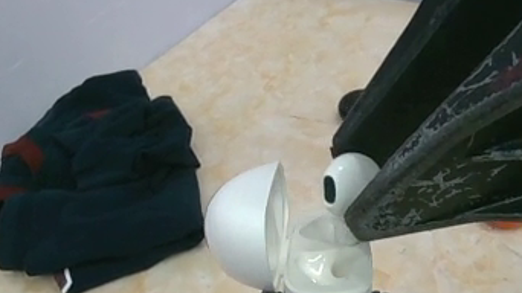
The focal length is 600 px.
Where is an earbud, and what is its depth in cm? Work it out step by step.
Position in the image: (351, 170)
Edges: (325, 204), (364, 155)
Size in the image = √((364 - 325)² + (204 - 155)²) = 63 px
Physical size ≈ 1.5 cm
Distance = focal length · physical size / size in the image = 600 · 1.5 / 63 = 14.3 cm
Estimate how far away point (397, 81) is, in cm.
12.5
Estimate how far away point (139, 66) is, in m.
0.75
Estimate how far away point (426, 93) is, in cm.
12.9
